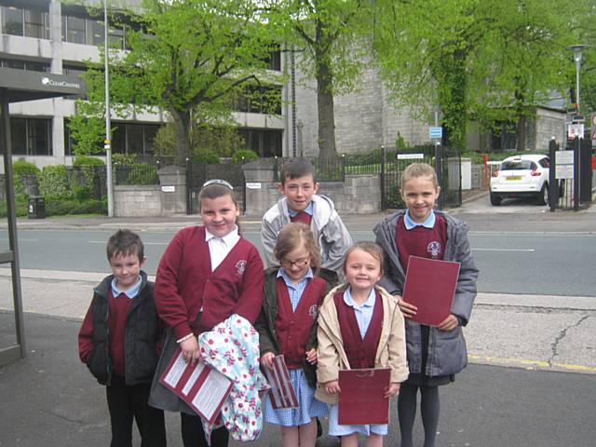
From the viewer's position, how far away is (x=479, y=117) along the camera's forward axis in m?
32.3

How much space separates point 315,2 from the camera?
22359 mm

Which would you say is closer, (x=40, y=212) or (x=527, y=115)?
(x=40, y=212)

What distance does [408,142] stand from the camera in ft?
131

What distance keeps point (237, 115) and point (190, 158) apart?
24.2 meters

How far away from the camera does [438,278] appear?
11.2ft

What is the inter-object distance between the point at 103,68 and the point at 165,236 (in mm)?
15485

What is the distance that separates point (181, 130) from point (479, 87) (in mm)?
14265

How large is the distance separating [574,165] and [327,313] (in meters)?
17.6

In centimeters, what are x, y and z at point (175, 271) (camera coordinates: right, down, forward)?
(-64, 25, 330)

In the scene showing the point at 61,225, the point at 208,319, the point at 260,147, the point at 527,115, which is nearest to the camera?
the point at 208,319

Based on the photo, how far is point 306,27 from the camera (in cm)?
2402

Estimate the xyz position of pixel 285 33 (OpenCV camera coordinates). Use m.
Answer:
(-0.44, -6.71, 22.14)

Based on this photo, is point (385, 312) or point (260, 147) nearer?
point (385, 312)

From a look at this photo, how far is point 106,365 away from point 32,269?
30.2 feet

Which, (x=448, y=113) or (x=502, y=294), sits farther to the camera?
(x=448, y=113)

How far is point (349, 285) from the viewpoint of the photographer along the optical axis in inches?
132

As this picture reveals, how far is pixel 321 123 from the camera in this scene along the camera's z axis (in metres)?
25.5

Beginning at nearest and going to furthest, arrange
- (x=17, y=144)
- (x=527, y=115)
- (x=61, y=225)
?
(x=61, y=225) < (x=527, y=115) < (x=17, y=144)

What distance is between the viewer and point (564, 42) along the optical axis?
28047 millimetres

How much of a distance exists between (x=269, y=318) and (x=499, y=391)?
2128 millimetres

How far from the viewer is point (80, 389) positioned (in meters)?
4.91

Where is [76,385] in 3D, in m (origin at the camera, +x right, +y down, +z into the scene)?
(-1.76, 1.29, 5.00)
